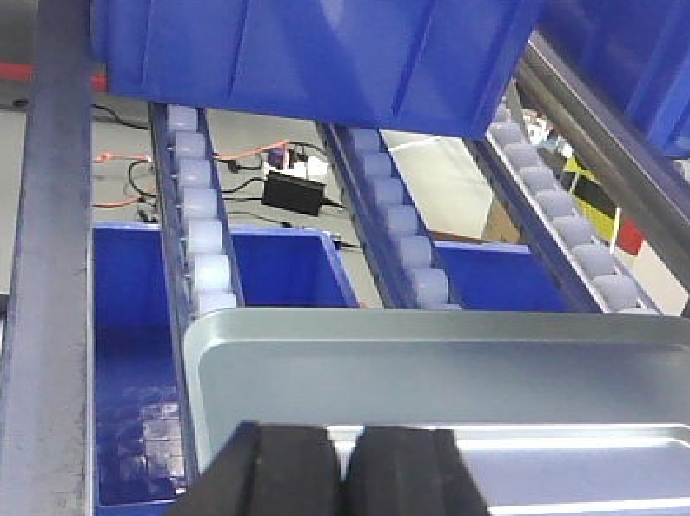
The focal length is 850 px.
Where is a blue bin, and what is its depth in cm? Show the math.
Location: (371, 25)
Edge pixels: (94, 28), (530, 28)
Apparent size = 530 − 94 = 436 px
Physical size ≈ 32.8 cm
Depth = focal length × physical size ÷ apparent size = 850 × 32.8 ÷ 436 = 63.9 cm
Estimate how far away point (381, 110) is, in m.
0.68
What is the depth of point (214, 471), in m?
0.10
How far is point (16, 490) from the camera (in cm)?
31.5
